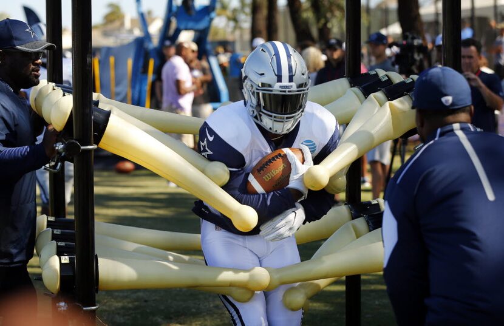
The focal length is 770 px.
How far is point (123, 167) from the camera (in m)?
12.773
